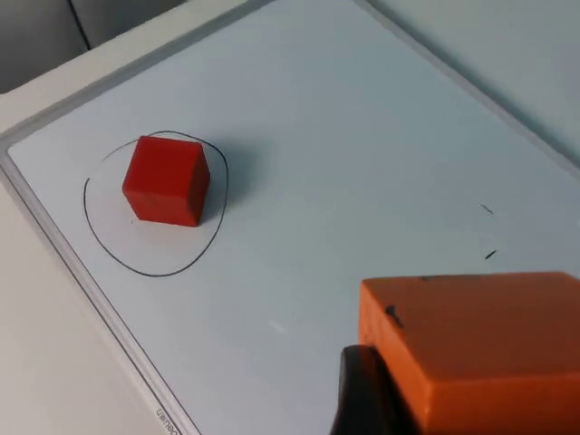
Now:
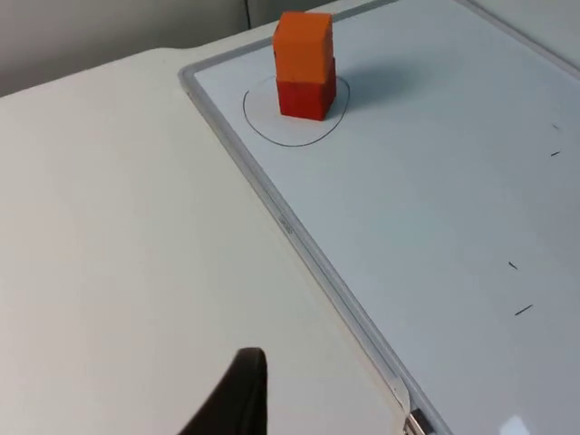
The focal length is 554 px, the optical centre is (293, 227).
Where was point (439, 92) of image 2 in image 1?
[343, 162]
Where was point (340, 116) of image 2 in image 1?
[219, 216]
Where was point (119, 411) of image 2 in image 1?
out of view
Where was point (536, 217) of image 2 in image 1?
hidden
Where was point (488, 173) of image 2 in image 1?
hidden
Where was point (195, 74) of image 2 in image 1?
[9, 151]
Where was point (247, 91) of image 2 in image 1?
[89, 179]
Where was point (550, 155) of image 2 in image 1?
[484, 258]
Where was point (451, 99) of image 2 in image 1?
[358, 172]
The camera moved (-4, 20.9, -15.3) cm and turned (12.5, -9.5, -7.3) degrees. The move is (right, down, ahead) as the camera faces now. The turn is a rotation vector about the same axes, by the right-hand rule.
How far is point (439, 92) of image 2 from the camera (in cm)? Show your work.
Match in image 1: (343, 162)
Lens distortion: small
With the camera's turn undone = (343, 162) rotated by (-12.5, 9.5, 7.3) degrees = (438, 296)
Parallax in y = 296 - 92 = 204 px
Pixels from centre = 296 - 227 = 69 px
Depth = (focal length * move down - pixels from centre * move ahead) / parallax = (554 * 20.9 - 69 * (-15.3)) / 204 = (11578.6 - (-1055.7)) / 204 = 12634.3 / 204 = 61.9 cm
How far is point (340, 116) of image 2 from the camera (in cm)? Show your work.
Match in image 1: (219, 216)
Lens distortion: small
With the camera's turn undone = (219, 216) rotated by (-12.5, 9.5, 7.3) degrees = (305, 334)
Parallax in y = 334 - 116 = 218 px
Pixels from centre = 334 - 227 = 107 px
Depth = (focal length * move down - pixels from centre * move ahead) / parallax = (554 * 20.9 - 107 * (-15.3)) / 218 = (11578.6 - (-1637.1)) / 218 = 13215.7 / 218 = 60.6 cm
